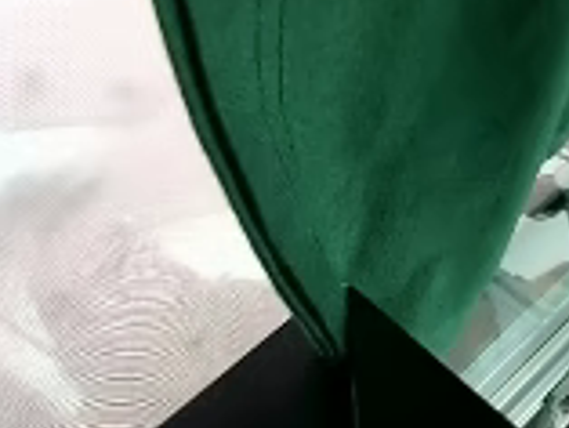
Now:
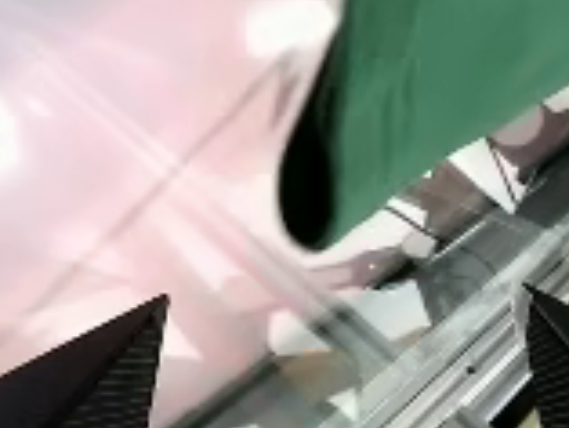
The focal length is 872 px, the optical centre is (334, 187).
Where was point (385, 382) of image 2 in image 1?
[523, 326]
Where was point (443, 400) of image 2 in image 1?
out of view
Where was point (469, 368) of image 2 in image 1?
out of view
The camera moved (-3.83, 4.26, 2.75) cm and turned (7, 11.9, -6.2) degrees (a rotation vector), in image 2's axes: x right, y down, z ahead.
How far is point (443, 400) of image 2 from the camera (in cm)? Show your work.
In image 1: out of view, so can't triangulate
Estimated depth ~ 48.9 cm
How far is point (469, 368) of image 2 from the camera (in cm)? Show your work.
In image 1: out of view, so can't triangulate
Estimated depth ~ 51.1 cm
